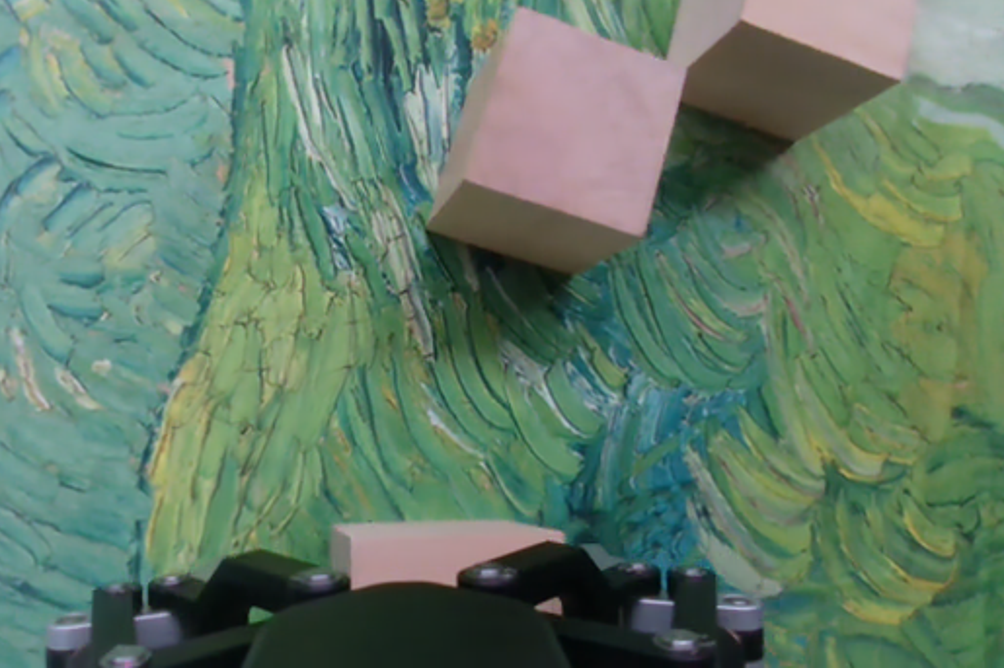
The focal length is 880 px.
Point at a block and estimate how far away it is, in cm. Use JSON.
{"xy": [544, 193], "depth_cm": 26.0}
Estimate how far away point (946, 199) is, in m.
0.358
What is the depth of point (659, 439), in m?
0.318
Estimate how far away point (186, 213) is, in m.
0.298
